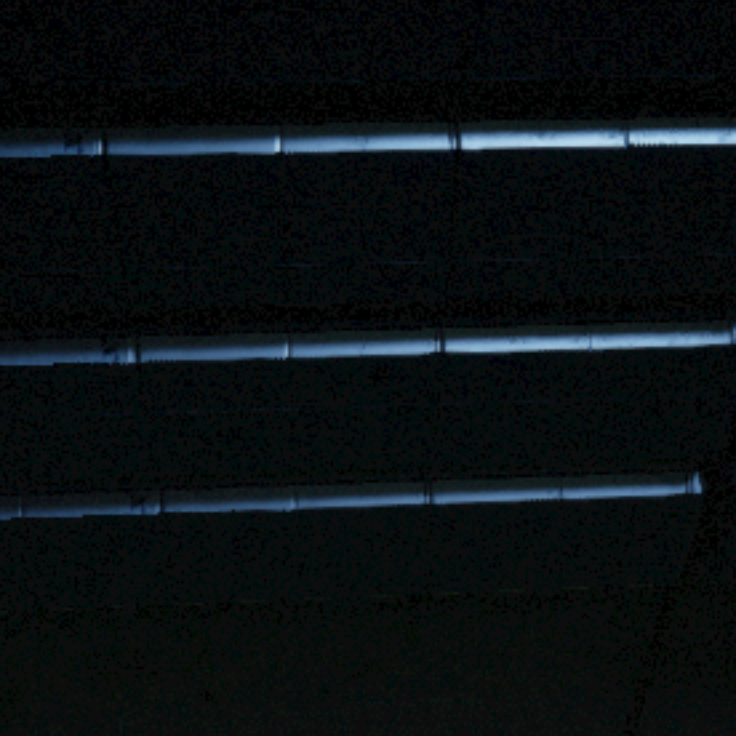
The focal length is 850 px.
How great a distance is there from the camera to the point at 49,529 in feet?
15.1

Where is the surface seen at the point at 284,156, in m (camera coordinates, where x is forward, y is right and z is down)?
(3.87, -0.37, -0.85)

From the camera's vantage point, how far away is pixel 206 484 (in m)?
4.73

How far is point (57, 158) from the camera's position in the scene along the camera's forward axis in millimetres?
3785

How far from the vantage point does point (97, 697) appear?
5505 millimetres

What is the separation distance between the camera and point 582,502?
484 centimetres

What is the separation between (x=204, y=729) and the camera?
5.74 metres

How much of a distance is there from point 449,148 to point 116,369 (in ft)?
6.11

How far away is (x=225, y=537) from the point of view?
473 cm

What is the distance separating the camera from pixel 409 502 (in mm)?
4741

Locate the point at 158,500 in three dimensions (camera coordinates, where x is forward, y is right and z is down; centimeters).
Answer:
(464, -117, 76)

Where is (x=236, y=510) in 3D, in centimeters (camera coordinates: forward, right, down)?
(466, -74, 82)

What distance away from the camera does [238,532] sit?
472 cm
